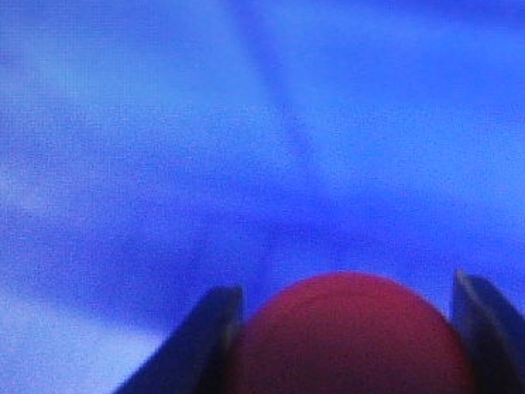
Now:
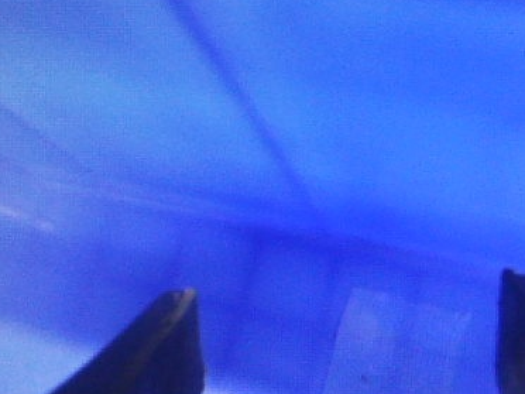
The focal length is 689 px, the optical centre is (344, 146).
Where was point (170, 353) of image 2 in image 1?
on the gripper
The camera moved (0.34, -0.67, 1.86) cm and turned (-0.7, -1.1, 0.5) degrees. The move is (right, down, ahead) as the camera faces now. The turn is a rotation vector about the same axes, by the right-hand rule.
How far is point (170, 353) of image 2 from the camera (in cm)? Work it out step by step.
Match in image 1: it moves with the camera, so can't triangulate
Estimated depth ~ 9.9 cm
